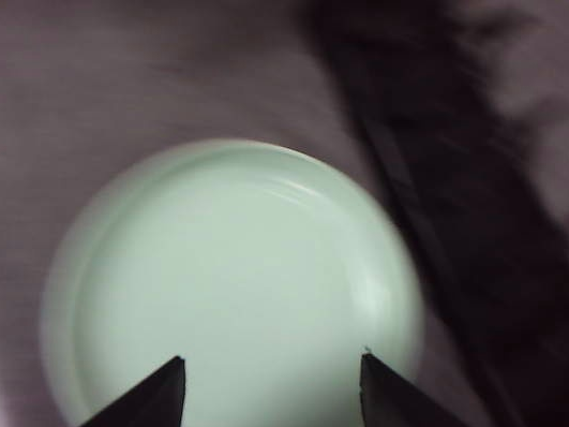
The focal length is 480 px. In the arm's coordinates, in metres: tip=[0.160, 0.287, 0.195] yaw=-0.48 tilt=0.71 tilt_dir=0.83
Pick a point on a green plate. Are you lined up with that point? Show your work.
Green plate: at (236, 256)
Where the gripper would land if lowered straight down: (207, 392)
Error right in the picture ≈ 0.013 m
Error up in the picture ≈ 0.083 m
Picture right, in the arm's axes = (cos(yaw), sin(yaw)) = (cos(-0.48), sin(-0.48)) = (0.887, -0.462)
Picture up, in the arm's axes = (-sin(yaw), cos(yaw)) = (0.462, 0.887)
Move = error right × picture right + error up × picture up = 0.013 × (0.887, -0.462) + 0.083 × (0.462, 0.887) = (0.050, 0.068) m
Goal = tip + move = (0.160, 0.287) + (0.050, 0.068) = (0.210, 0.355) m
Length of the move = √(0.050² + 0.068²) = 0.084 m
Lined up (within 0.02 m)? 0.084 ≥ 0.02, so no
